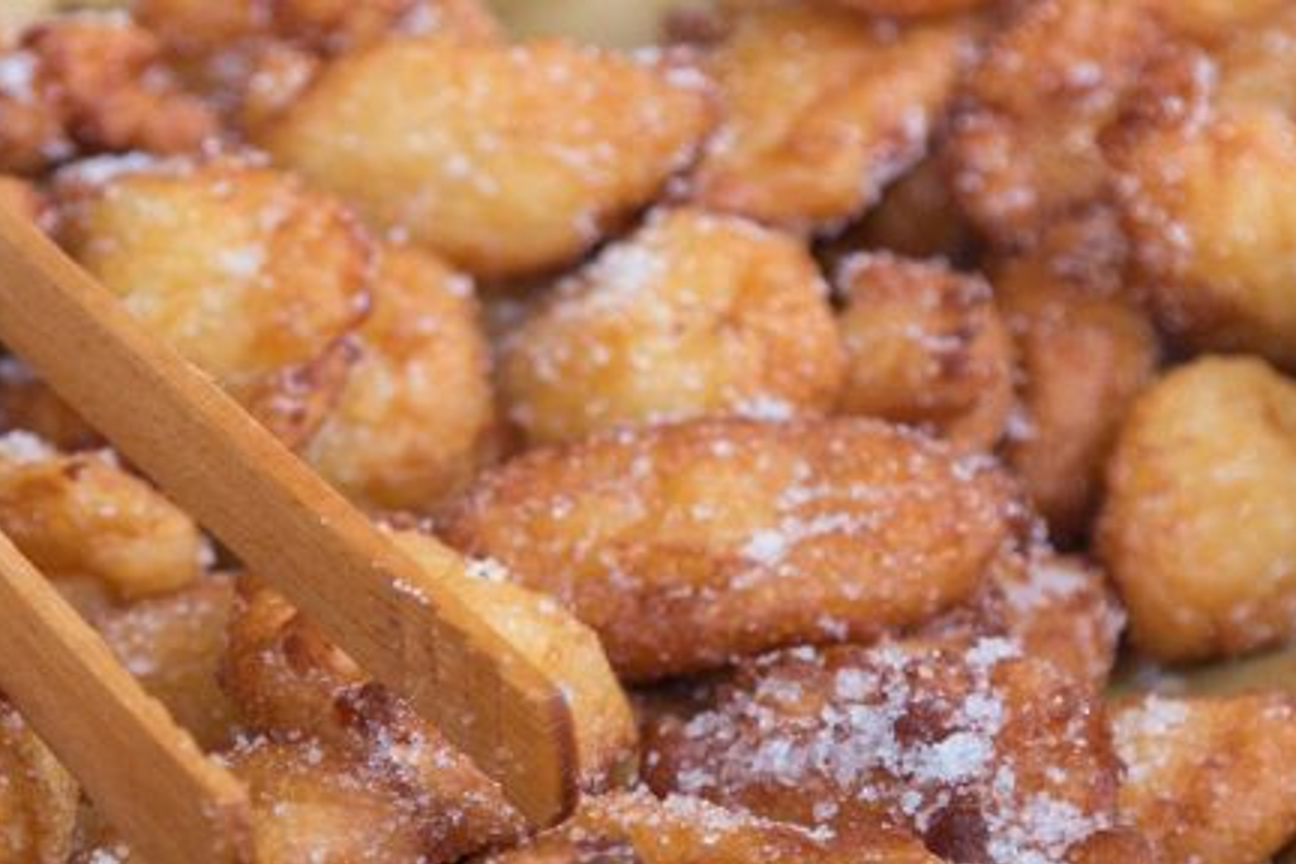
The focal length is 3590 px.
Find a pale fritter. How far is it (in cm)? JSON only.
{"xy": [739, 535], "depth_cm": 45.3}
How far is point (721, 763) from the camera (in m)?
0.435
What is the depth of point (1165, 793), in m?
0.446
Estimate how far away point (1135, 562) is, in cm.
48.3
